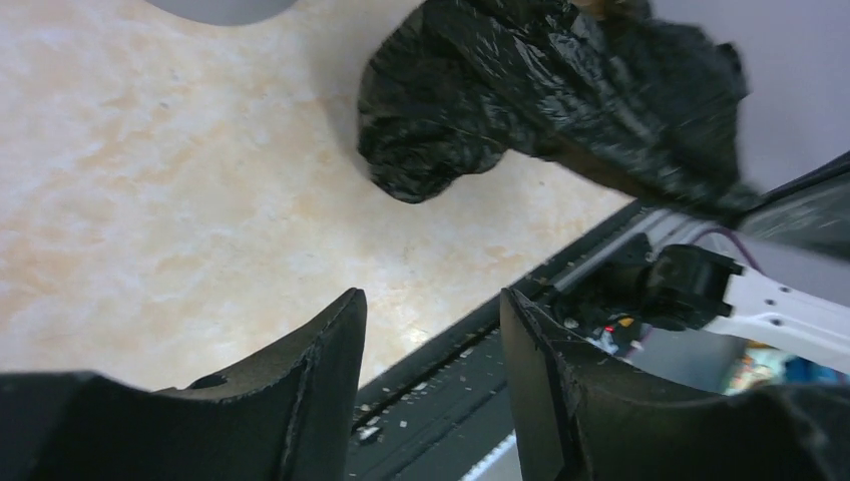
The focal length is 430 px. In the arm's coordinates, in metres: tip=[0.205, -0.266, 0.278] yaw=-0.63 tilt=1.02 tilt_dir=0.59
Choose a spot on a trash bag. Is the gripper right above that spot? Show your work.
Trash bag: pixel (603, 90)
Where the gripper would land: (283, 278)
Offset right in the image ≈ 0.091 m
Offset up in the image ≈ 0.092 m
Image right, in the arm's axes = (cos(yaw), sin(yaw)) = (cos(-0.63), sin(-0.63)) = (0.808, -0.589)
Image up, in the arm's axes = (-sin(yaw), cos(yaw)) = (0.589, 0.808)
Move = offset right × image right + offset up × image up = 0.091 × (0.808, -0.589) + 0.092 × (0.589, 0.808) = (0.128, 0.021) m
Goal = tip + move = (0.205, -0.266) + (0.128, 0.021) = (0.333, -0.245) m
Length of the move = √(0.128² + 0.021²) = 0.130 m
Lined up (within 0.02 m)? 0.130 ≥ 0.02, so no
